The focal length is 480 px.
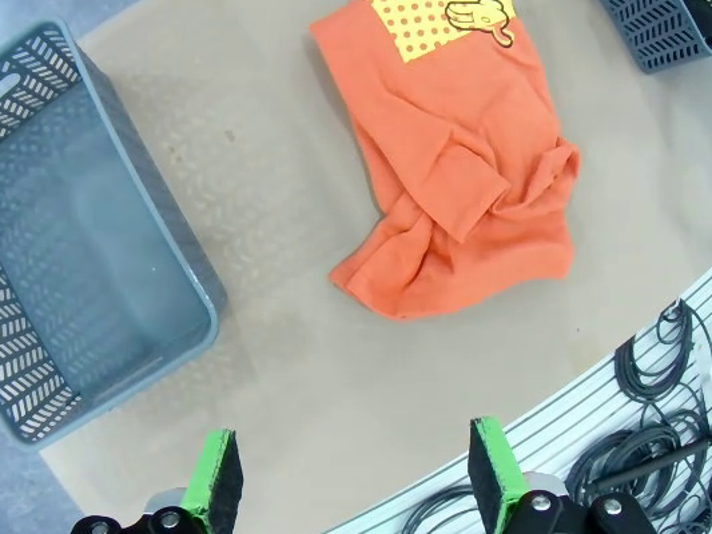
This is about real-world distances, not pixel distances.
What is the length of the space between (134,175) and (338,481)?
0.365 m

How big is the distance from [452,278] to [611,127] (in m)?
0.288

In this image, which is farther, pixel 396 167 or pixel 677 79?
pixel 677 79

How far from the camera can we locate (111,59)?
421 millimetres

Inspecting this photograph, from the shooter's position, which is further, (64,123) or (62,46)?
(64,123)

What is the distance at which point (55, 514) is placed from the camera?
4.160 feet

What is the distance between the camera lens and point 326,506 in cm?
48.1

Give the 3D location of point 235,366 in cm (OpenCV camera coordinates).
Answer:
(-11.8, 9.7, 45.9)

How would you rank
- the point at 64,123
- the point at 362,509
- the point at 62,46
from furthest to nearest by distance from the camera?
the point at 362,509 > the point at 64,123 > the point at 62,46

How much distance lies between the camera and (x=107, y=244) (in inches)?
16.93

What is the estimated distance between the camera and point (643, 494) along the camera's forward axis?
691mm

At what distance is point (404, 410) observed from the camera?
19.01 inches

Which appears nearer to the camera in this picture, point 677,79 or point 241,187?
point 241,187

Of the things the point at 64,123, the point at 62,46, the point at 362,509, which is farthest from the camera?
the point at 362,509

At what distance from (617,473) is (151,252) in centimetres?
73.3

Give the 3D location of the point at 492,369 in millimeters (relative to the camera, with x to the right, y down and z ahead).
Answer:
(145, 108, 492)

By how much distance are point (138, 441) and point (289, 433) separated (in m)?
0.163

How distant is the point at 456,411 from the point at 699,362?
54.1 centimetres

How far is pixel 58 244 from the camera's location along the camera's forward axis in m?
0.423

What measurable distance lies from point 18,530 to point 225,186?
170.8cm

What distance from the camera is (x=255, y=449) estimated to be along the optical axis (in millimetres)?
467

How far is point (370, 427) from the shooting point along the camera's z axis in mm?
480

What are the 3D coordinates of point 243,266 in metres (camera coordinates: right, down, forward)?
(-0.107, -0.001, 0.453)
